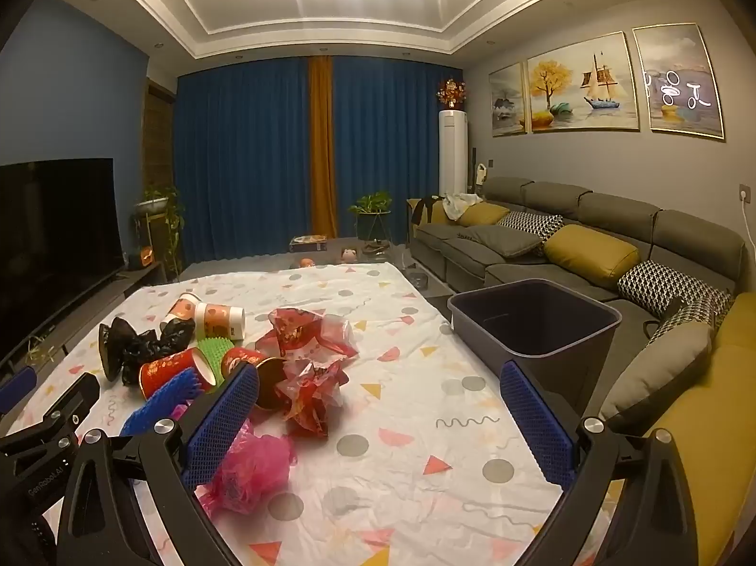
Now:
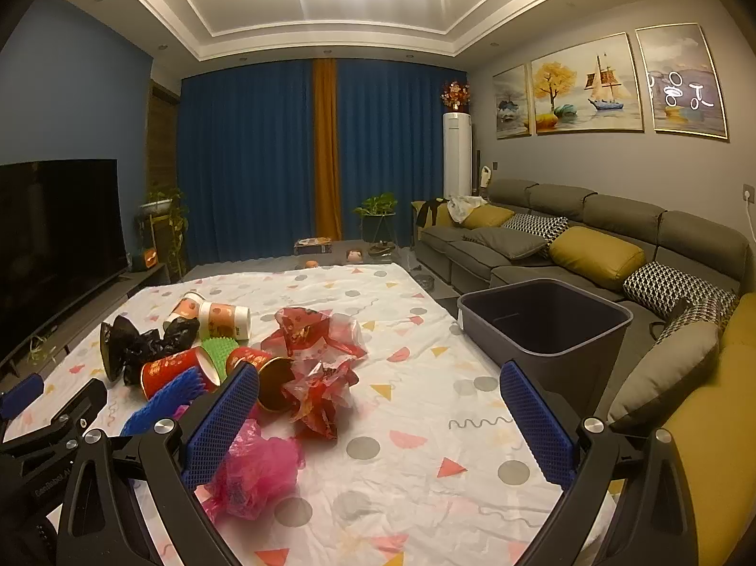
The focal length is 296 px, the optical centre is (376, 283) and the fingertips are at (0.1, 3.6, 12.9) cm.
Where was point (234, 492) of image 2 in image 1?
[229, 488]
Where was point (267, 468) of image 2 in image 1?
[260, 464]
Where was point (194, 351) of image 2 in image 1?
[190, 352]
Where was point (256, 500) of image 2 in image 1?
[250, 495]
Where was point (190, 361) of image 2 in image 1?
[186, 362]
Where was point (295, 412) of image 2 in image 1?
[287, 411]
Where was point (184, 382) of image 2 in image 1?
[181, 382]
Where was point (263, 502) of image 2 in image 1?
[256, 497]
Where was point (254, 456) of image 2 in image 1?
[248, 453]
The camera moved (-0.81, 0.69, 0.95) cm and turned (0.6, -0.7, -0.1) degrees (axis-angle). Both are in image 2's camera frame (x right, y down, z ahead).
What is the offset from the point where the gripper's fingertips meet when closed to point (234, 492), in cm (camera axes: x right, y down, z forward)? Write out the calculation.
Match in image 1: (229, 488)
Lens distortion: too large to triangulate
Depth ~ 16.3 cm
Right of the camera ~ -10.8 cm
Down from the camera ~ 15.9 cm
Offset = (right, down, depth) - fingertips = (-10.8, 15.9, 16.3) - (0.1, 3.6, 12.9) = (-10.9, 12.3, 3.4) cm
Between the fingers? no
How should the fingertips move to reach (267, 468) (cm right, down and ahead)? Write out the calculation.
Match in image 1: (260, 464)
Lens distortion: too large to triangulate
Depth ~ 19.0 cm
Right of the camera ~ -8.7 cm
Down from the camera ~ 14.7 cm
Offset = (right, down, depth) - fingertips = (-8.7, 14.7, 19.0) - (0.1, 3.6, 12.9) = (-8.8, 11.1, 6.1) cm
Between the fingers? no
